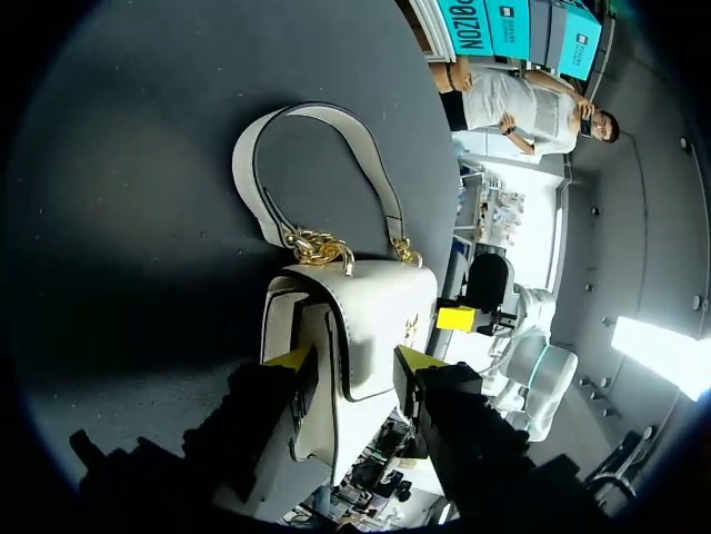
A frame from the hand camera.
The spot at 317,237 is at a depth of 12.1 cm.
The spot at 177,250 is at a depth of 7.1 cm.
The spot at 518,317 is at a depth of 30.9 cm.
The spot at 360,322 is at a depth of 10.9 cm.
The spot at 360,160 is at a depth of 16.3 cm.
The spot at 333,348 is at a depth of 9.7 cm.
